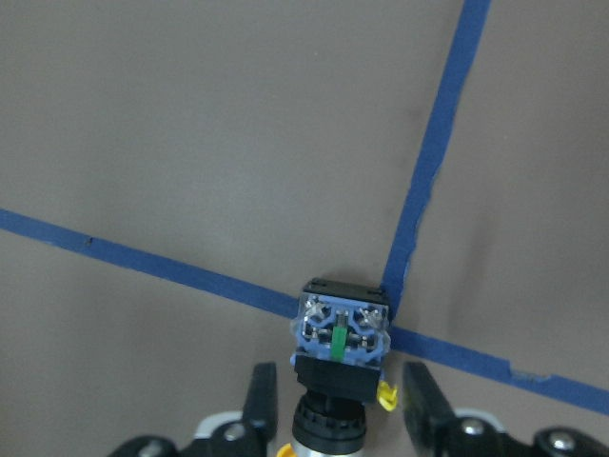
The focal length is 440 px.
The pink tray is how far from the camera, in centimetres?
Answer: not found
Tell me how far into the scene the point at <393, 268> sits, measured from the camera. (in centimetres)
Answer: ~18.4 centimeters
